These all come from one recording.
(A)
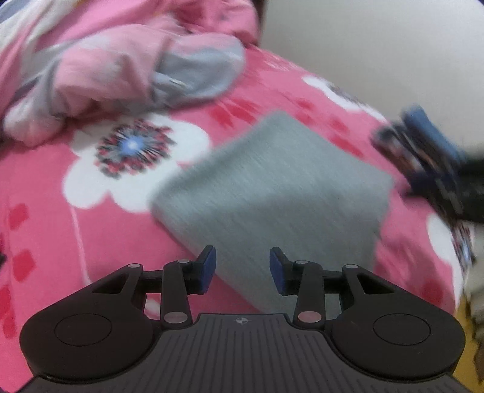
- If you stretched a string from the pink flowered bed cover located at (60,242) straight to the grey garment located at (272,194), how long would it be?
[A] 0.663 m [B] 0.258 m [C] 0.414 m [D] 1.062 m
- B
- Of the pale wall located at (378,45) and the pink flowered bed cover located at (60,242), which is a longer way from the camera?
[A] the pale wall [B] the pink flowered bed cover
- A
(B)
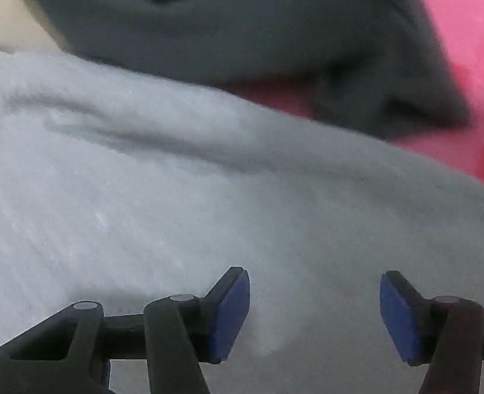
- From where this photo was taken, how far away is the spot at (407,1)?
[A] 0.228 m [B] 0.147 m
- A
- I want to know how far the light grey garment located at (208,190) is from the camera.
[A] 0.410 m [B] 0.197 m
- B
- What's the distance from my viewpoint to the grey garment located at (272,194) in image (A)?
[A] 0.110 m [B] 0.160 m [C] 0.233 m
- C
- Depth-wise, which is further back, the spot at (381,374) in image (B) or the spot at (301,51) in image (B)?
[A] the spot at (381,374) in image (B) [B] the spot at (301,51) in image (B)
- B
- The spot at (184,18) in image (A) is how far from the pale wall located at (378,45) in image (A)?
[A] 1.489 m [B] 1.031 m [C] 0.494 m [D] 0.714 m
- B
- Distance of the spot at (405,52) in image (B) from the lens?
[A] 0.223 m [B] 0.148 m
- A
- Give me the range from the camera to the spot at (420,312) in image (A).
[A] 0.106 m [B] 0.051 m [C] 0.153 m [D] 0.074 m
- B
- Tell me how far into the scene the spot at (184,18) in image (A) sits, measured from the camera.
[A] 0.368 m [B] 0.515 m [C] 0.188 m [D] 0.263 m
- B
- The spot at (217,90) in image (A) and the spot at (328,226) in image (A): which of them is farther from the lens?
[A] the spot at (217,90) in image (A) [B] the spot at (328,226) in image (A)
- A
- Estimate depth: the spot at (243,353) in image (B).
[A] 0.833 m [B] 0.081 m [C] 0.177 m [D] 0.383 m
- C
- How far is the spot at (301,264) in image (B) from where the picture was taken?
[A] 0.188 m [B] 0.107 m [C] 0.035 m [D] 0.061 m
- A
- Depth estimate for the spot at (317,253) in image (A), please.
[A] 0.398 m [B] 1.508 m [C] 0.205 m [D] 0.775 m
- C
